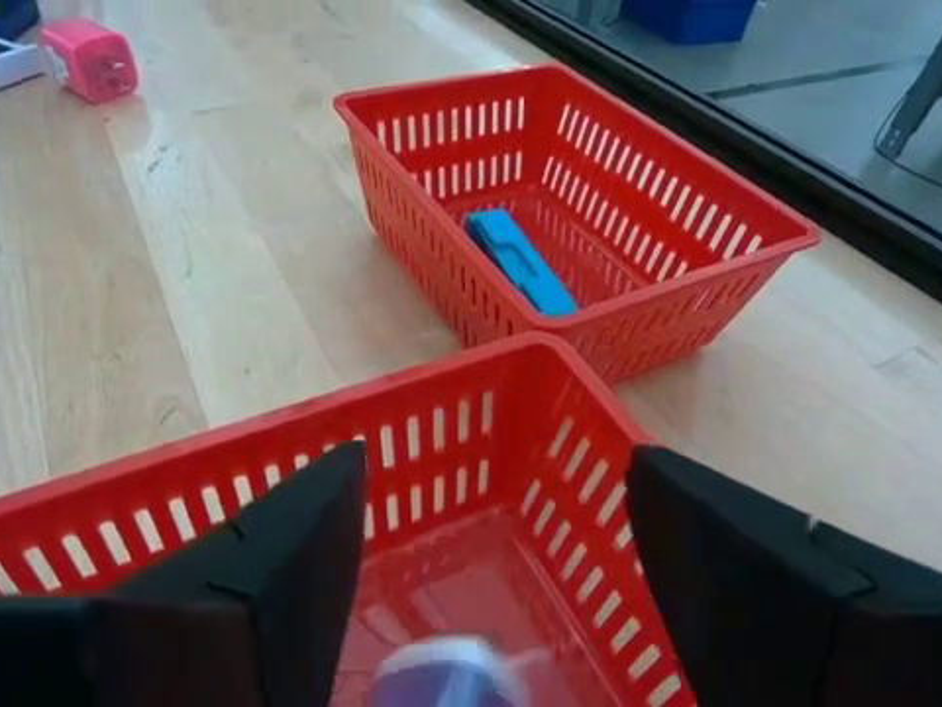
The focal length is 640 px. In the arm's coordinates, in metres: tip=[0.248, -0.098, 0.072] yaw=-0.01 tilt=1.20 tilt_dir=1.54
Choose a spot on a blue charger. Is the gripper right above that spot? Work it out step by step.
Blue charger: pixel (493, 228)
Where the gripper would land: (463, 650)
Gap right in the picture ≈ 0.012 m
Gap up in the picture ≈ 0.130 m
Picture right, in the arm's axes = (cos(yaw), sin(yaw)) = (cos(-0.01), sin(-0.01)) = (1.000, -0.010)
Picture up, in the arm's axes = (-sin(yaw), cos(yaw)) = (0.010, 1.000)
Move = gap right × picture right + gap up × picture up = 0.012 × (1.000, -0.010) + 0.130 × (0.010, 1.000) = (0.013, 0.130) m
Goal = tip + move = (0.248, -0.098) + (0.013, 0.130) = (0.261, 0.032) m
Distance to move = √(0.013² + 0.130²) = 0.131 m
Lined up (within 0.02 m)? 0.131 ≥ 0.02, so no
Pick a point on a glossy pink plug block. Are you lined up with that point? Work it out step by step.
Glossy pink plug block: pixel (87, 50)
Where the gripper would land: (463, 650)
Gap right in the picture ≈ -0.201 m
Gap up in the picture ≈ 0.304 m
Picture right, in the arm's axes = (cos(yaw), sin(yaw)) = (cos(-0.01), sin(-0.01)) = (1.000, -0.010)
Picture up, in the arm's axes = (-sin(yaw), cos(yaw)) = (0.010, 1.000)
Move = gap right × picture right + gap up × picture up = -0.201 × (1.000, -0.010) + 0.304 × (0.010, 1.000) = (-0.198, 0.306) m
Goal = tip + move = (0.248, -0.098) + (-0.198, 0.306) = (0.050, 0.208) m
Distance to move = √((-0.198)² + 0.306²) = 0.364 m
Lined up (within 0.02 m)? 0.364 ≥ 0.02, so no
